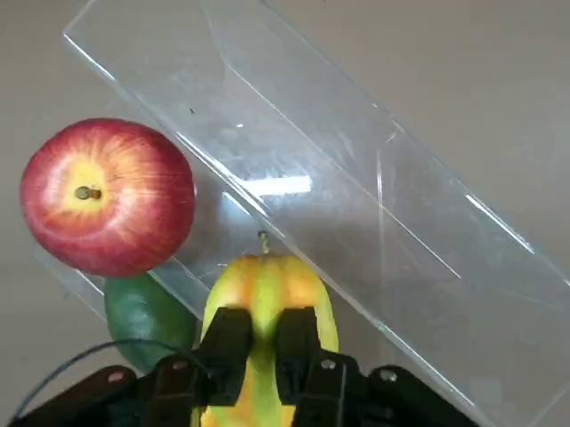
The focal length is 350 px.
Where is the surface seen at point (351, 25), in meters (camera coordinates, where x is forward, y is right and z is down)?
(0.299, 0.056, -0.168)

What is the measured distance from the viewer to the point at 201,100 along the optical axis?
30.4 cm

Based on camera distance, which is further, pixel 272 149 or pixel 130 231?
pixel 272 149

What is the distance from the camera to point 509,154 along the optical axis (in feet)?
0.985

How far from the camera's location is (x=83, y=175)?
0.495 ft

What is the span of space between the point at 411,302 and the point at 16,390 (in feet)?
1.228

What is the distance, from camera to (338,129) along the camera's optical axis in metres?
0.303

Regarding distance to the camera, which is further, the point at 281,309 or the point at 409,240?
the point at 409,240

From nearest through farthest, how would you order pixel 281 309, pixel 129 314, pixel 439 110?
pixel 281 309 → pixel 129 314 → pixel 439 110

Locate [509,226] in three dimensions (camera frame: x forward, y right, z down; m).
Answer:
(0.303, 0.197, 0.008)

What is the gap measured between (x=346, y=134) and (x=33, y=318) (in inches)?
13.11

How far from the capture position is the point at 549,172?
0.985 feet

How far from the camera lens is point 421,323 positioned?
308 millimetres

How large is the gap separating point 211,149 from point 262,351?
0.706 ft

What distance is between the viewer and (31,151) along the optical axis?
310 mm

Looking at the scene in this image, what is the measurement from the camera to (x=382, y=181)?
0.997 ft

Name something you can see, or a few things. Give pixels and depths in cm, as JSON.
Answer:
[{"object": "display platform", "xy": [357, 205], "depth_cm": 30.6}, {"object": "yellow star fruit", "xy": [268, 294], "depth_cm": 14.0}]
